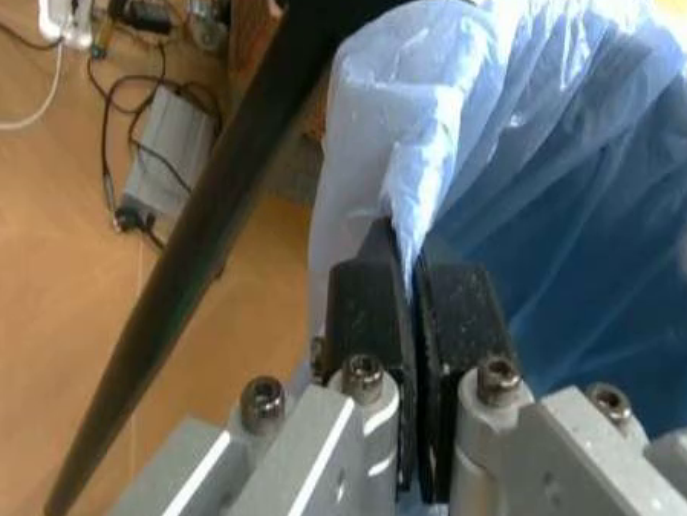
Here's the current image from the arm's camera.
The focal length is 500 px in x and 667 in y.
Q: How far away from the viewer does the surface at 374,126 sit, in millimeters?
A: 146 millimeters
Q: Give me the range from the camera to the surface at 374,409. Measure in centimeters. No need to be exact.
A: 9 centimeters
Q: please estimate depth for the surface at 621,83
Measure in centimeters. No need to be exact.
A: 19 centimeters
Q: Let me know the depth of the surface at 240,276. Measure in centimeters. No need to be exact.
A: 107 centimeters
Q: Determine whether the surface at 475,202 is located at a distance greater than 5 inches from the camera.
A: Yes
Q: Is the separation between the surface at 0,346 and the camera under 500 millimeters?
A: No
